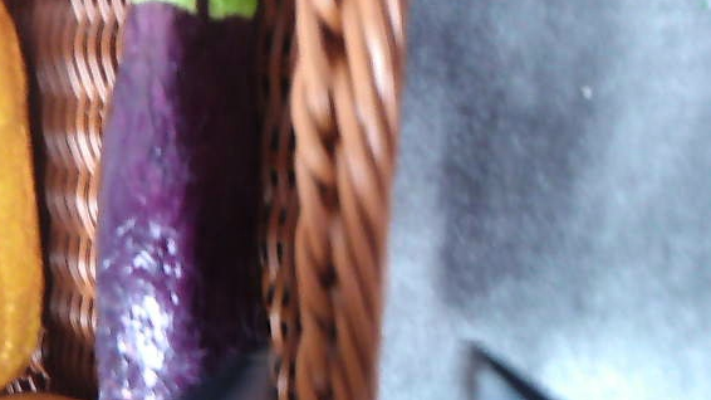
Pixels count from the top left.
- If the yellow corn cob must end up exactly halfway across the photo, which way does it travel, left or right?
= right
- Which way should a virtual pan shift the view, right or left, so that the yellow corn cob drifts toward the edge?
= right
